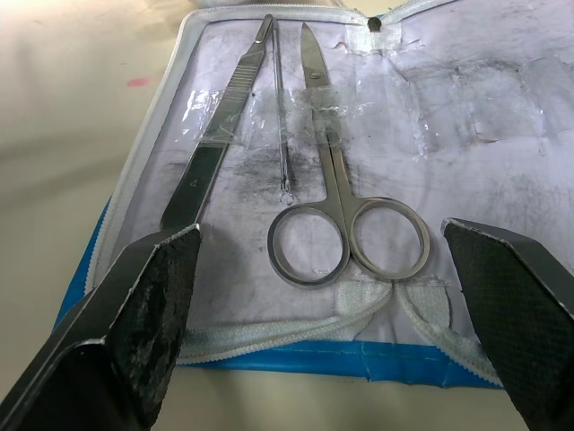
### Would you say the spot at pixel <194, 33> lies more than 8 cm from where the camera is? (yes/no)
Yes.

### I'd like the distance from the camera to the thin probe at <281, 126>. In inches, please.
4.8 in.

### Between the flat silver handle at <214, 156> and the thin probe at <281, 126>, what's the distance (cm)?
2.6 cm.

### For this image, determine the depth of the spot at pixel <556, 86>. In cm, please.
12.0 cm.

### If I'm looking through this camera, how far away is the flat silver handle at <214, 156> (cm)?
11.6 cm.

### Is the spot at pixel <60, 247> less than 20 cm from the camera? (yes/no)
Yes.

